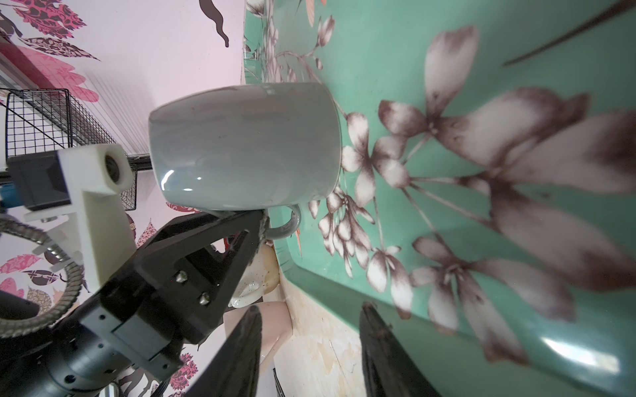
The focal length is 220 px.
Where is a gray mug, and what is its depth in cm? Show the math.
Location: (246, 144)
Opposite edges: (153, 169), (339, 156)
Size in the image = √((339 − 153)² + (169 − 156)²) = 186 px
True size ≈ 10.8 cm
Distance = focal length × true size / size in the image = 220 × 10.8 / 186 = 12.8 cm
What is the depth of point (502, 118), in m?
0.062
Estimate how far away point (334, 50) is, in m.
0.137
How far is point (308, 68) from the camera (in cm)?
17.6
